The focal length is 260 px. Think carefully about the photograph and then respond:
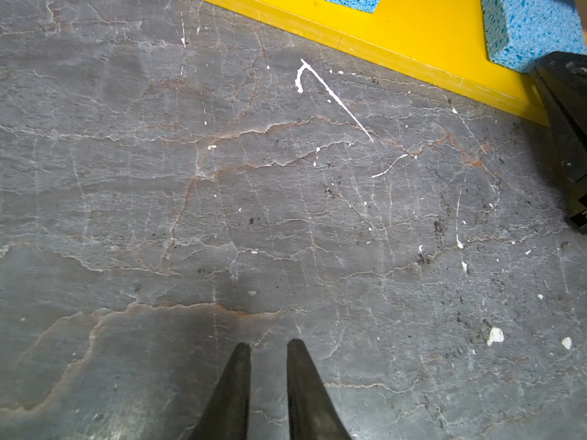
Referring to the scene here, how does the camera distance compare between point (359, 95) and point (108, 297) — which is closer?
point (108, 297)

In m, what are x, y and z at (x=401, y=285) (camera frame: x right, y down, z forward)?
(0.059, 0.034, 0.153)

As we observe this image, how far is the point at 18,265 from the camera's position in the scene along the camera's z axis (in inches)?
4.04

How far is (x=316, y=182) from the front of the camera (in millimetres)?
153

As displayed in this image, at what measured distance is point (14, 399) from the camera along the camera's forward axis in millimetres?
93

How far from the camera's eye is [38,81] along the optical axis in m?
0.122

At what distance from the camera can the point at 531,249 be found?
0.185 metres

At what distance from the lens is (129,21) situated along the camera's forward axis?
14.4cm

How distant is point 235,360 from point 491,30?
0.270 metres

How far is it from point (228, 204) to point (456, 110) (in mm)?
179

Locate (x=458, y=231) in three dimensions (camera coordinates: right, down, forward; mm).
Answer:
(101, 6, 173)

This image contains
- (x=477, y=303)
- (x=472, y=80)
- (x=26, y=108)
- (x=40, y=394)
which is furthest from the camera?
(x=472, y=80)

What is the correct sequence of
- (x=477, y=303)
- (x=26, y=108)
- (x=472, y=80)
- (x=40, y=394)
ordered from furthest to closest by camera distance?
(x=472, y=80), (x=477, y=303), (x=26, y=108), (x=40, y=394)

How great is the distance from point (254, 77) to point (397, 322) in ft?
0.514

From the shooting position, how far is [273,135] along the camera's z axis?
6.03 inches

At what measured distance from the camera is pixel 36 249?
106 mm

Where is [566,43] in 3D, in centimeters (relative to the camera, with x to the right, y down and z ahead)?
(20.0, -12.2, 20.8)

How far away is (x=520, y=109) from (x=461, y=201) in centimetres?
9.6

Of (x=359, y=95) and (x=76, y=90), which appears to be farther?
(x=359, y=95)

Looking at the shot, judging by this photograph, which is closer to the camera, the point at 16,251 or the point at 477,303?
the point at 16,251

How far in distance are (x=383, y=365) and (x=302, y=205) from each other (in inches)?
3.43

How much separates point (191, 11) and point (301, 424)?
20.6 centimetres

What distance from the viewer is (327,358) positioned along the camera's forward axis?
132mm
